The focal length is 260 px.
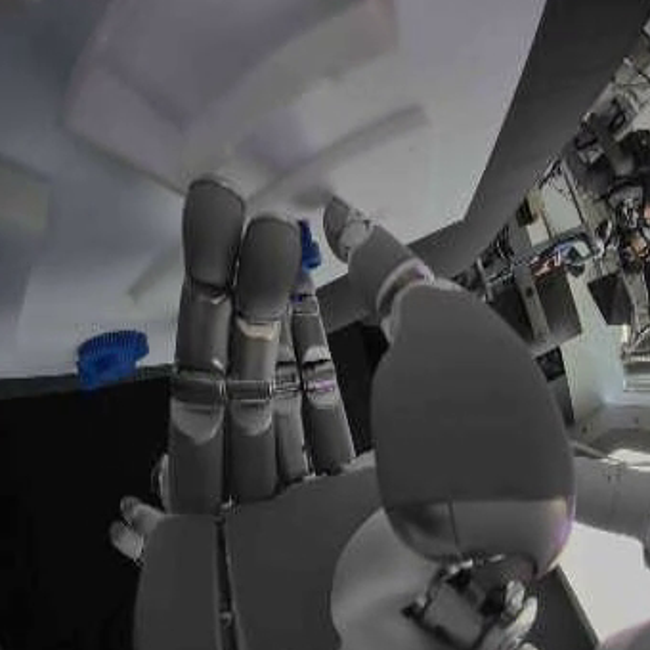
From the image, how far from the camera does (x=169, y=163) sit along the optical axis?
0.246 ft

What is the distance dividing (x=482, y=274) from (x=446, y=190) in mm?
1158

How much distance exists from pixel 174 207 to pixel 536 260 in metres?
1.534

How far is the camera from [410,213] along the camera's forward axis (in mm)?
182

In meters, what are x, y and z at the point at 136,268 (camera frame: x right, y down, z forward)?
(-0.101, -0.023, 0.117)

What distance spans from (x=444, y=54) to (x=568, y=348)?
145.85 inches

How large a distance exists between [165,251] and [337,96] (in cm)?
10.0

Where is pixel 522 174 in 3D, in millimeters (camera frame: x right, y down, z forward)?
(178, -112, 175)

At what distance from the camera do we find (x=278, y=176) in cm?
10.4

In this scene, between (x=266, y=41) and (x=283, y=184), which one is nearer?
(x=266, y=41)

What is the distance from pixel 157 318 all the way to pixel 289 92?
0.173 meters

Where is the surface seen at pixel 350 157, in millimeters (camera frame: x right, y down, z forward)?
(10, -60, 105)

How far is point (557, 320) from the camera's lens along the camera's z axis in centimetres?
91.4

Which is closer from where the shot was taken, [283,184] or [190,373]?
[190,373]

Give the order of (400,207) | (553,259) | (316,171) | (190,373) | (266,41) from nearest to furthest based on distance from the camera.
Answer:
(266,41), (190,373), (316,171), (400,207), (553,259)

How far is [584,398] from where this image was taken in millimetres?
2147

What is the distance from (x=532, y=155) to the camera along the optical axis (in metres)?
0.147

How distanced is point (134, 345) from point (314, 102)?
7.83 inches

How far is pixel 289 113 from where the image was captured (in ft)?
0.253

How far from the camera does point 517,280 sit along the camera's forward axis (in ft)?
3.386

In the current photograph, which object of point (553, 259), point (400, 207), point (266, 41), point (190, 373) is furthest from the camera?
point (553, 259)

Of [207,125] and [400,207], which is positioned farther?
[400,207]

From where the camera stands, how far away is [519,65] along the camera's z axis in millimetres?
69
